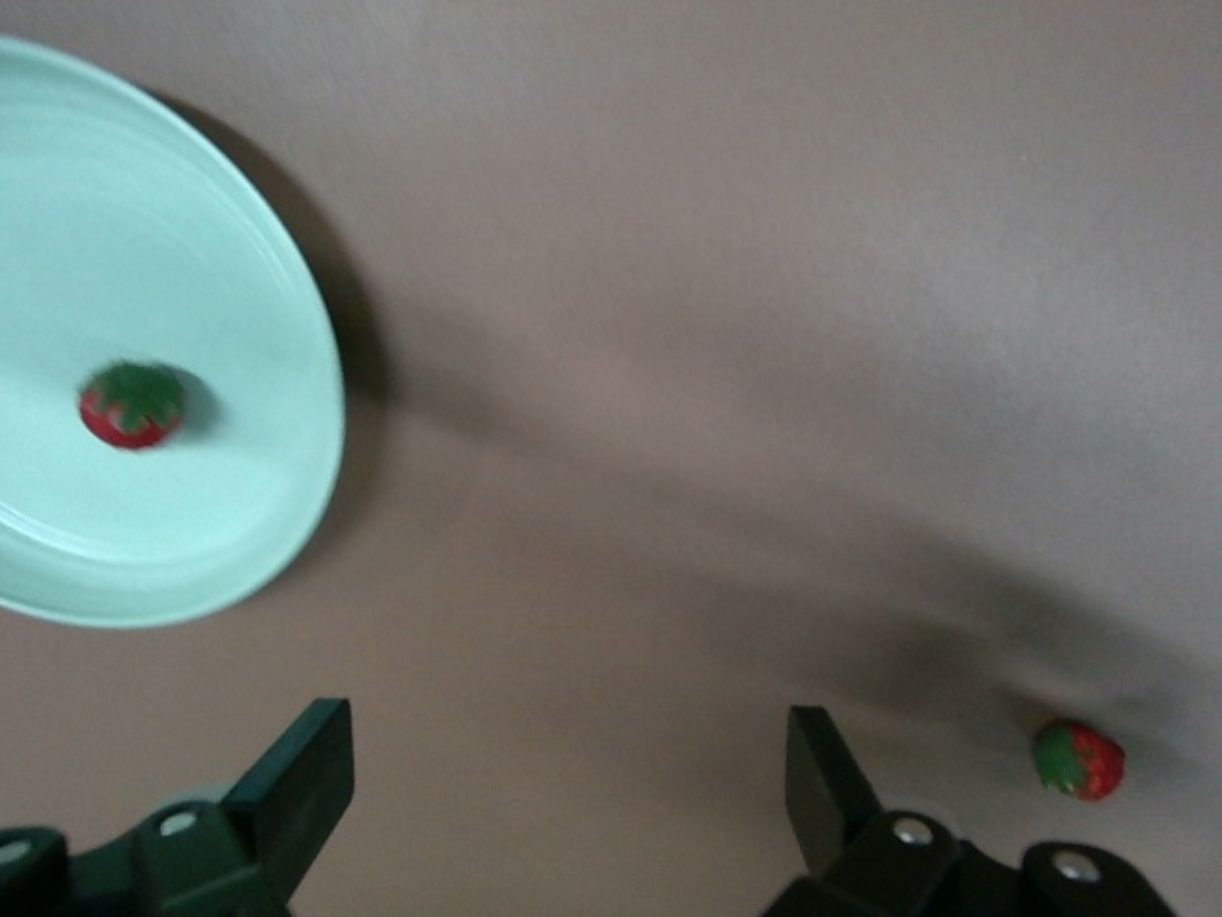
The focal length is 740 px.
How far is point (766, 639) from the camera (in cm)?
31.5
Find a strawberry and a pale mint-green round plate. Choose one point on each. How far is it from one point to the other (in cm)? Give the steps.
Strawberry: at (128, 402), depth ~ 24.5 cm
Pale mint-green round plate: at (142, 253), depth ~ 25.3 cm
Offset across the image ~ 5.2 cm
Depth offset = 25.3 - 24.5 = 0.8 cm
Straight-line distance = sqrt(offset across the image**2 + depth offset**2) = sqrt(5.2**2 + 0.8**2) = 5.3 cm
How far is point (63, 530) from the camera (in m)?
0.29
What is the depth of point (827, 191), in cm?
25.0
